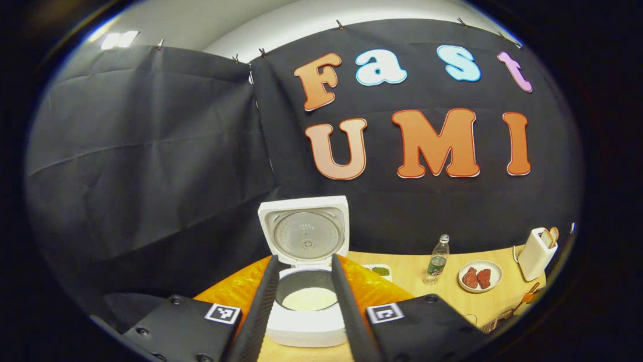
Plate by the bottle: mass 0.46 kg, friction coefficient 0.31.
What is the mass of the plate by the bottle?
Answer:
The plate's mass is given as 0.46 kg.
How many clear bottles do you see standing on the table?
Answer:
There is one clear bottle on the table.
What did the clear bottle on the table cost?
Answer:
I can't tell its price from a photo.
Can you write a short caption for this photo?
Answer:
A gripper reaches toward an open white rice cooker on a table, in front of a black backdrop with colourful letters.
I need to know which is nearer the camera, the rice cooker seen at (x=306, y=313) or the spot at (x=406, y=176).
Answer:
rice cooker seen at (x=306, y=313)
